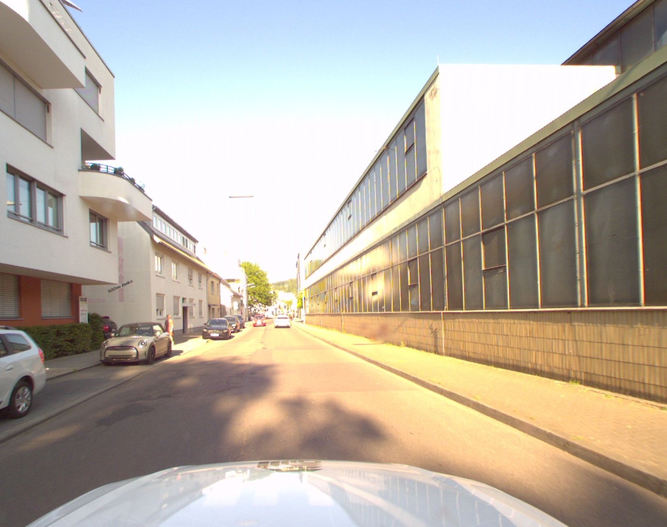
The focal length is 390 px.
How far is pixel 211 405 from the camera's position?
641 centimetres

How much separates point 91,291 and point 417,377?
2127cm

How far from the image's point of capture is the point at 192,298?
32867mm

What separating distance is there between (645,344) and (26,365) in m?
9.55

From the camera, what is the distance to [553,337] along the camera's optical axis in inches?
303

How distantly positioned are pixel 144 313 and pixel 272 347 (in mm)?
9412

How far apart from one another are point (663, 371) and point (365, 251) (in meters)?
15.8

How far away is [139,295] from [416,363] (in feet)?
59.8

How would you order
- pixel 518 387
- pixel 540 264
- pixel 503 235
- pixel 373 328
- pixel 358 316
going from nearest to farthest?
pixel 518 387, pixel 540 264, pixel 503 235, pixel 373 328, pixel 358 316

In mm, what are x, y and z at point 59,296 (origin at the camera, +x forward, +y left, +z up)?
(15311, 11750, -1355)

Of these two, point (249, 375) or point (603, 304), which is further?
point (249, 375)

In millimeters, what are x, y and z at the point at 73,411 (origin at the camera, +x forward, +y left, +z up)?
(6380, 4783, -2661)

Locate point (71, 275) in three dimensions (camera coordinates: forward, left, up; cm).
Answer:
(1360, 987, -42)

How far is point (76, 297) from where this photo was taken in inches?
645

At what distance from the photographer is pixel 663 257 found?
6.01 meters

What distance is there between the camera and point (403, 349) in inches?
571

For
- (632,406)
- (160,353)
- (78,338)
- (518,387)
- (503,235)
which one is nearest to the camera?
(632,406)

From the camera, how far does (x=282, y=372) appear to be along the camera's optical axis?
9.88 metres

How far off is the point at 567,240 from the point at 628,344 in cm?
212

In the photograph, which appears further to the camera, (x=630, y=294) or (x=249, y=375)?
(x=249, y=375)

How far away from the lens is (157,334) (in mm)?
13379

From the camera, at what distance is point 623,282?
6.58m

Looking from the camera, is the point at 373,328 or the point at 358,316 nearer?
the point at 373,328
